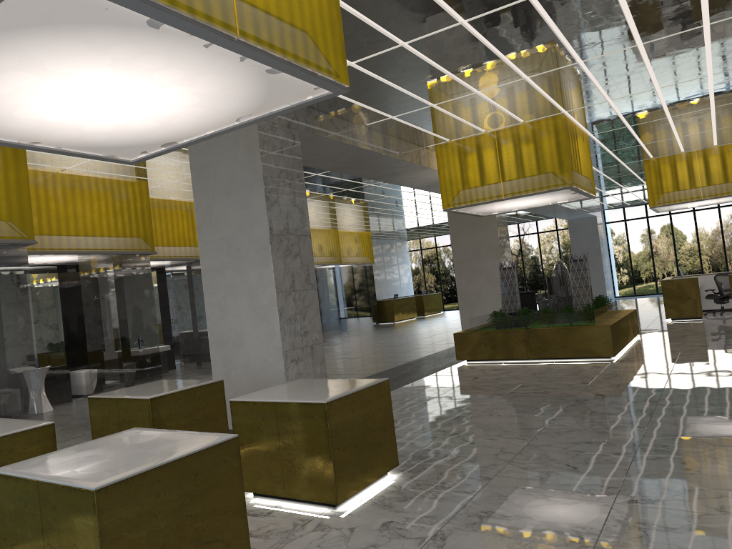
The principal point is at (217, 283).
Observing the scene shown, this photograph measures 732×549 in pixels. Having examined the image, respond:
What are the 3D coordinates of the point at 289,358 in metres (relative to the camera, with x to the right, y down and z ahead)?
(1.23, 1.27, 10.41)

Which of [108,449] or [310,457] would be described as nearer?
[108,449]

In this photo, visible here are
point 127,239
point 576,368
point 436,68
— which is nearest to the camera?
point 436,68

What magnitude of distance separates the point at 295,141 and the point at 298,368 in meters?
4.17

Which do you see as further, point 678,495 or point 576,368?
point 576,368

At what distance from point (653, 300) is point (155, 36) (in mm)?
38829

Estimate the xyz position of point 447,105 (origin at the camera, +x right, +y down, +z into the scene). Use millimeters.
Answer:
(4812, -3720, 12723)

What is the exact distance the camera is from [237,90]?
5482 millimetres

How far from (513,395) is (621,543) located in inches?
271

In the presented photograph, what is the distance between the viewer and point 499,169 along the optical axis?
15.3m

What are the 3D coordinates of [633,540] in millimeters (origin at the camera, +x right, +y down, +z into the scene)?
(3361, 2081, 4941)

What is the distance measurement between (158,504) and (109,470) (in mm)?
425

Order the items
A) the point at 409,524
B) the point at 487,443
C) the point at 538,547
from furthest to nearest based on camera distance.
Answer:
1. the point at 487,443
2. the point at 409,524
3. the point at 538,547

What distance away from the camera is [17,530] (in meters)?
4.56

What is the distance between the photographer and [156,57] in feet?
15.1

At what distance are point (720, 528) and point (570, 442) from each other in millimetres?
2957

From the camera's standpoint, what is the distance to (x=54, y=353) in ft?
55.0

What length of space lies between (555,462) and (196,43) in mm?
6268

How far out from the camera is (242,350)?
10802 mm

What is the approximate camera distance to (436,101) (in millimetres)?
12341

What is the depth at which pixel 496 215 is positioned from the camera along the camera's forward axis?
69.0 ft

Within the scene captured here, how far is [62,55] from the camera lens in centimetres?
439

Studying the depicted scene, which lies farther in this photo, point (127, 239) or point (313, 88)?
point (127, 239)
